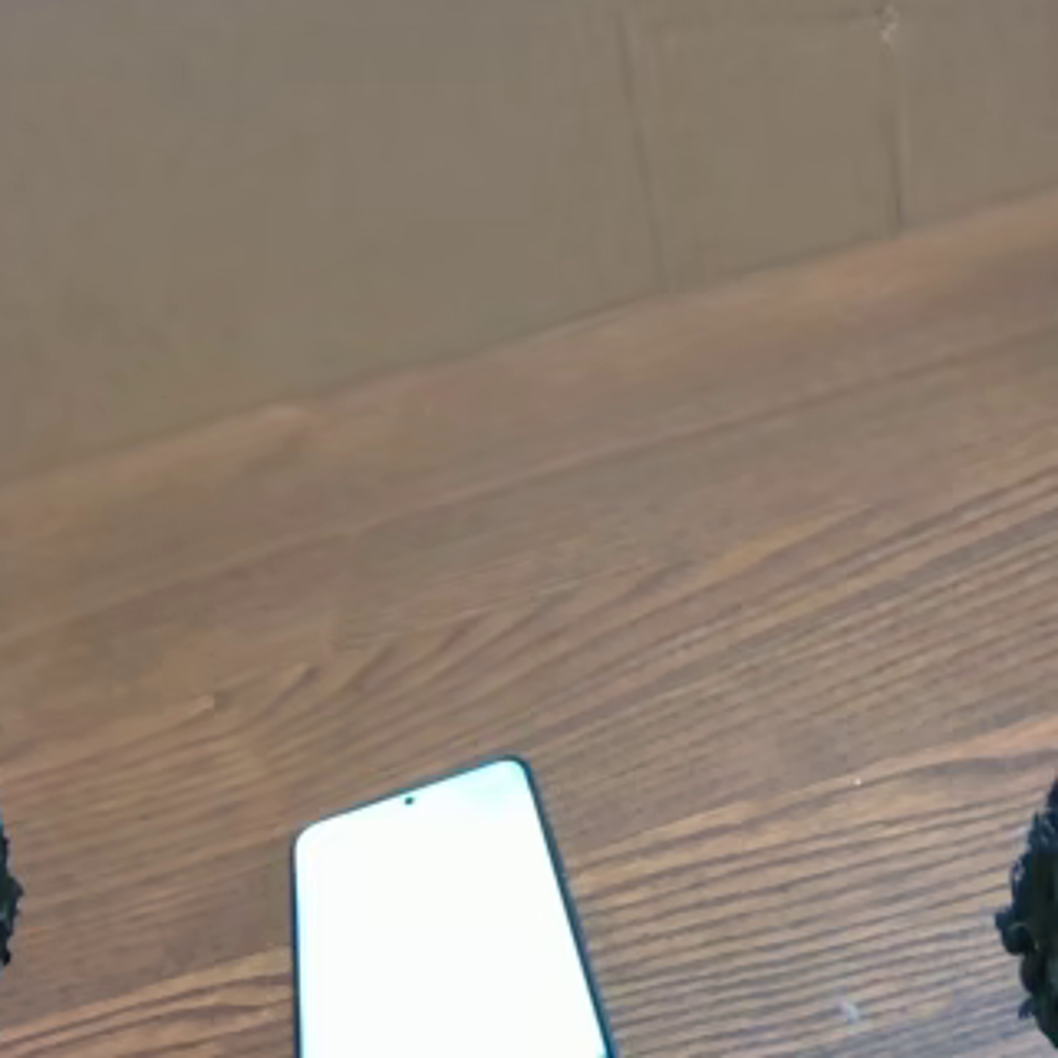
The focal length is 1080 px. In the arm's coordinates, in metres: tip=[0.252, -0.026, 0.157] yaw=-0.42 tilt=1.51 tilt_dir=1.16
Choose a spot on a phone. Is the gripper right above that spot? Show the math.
Phone: pixel (440, 931)
Going straight down, the gripper lands: below the picture
Error right in the picture: about -0.058 m
Error up in the picture: about 0.116 m
Picture right, in the arm's axes = (cos(yaw), sin(yaw)) = (cos(-0.42), sin(-0.42)) = (0.913, -0.408)
Picture up, in the arm's axes = (-sin(yaw), cos(yaw)) = (0.408, 0.913)
Move = error right * picture right + error up * picture up = -0.058 * (0.913, -0.408) + 0.116 * (0.408, 0.913) = (-0.006, 0.130) m
Target = tip + move = (0.252, -0.026) + (-0.006, 0.130) = (0.246, 0.104) m
Length of the move = sqrt((-0.006)^2 + 0.130^2) = 0.130 m
Lined up (within 0.02 m)? 0.130 >= 0.02, so no
